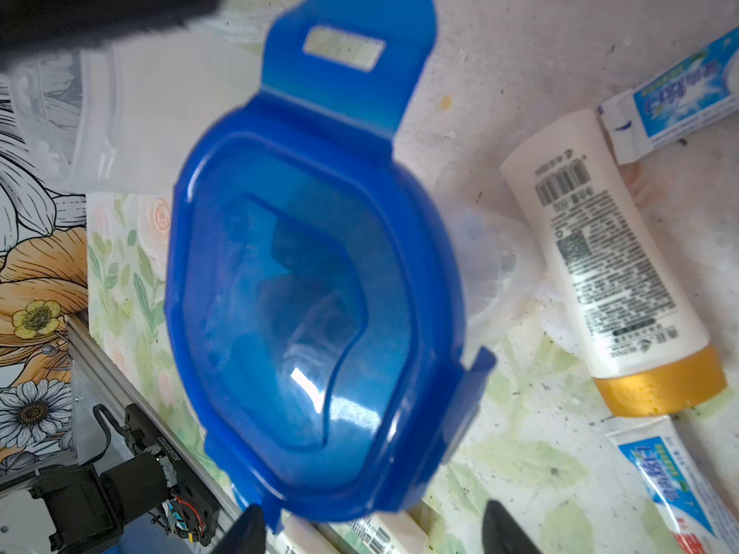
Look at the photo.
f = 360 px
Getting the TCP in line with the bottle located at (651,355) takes 11.1 centimetres right and 1.0 centimetres up.
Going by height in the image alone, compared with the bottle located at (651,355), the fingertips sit lower.
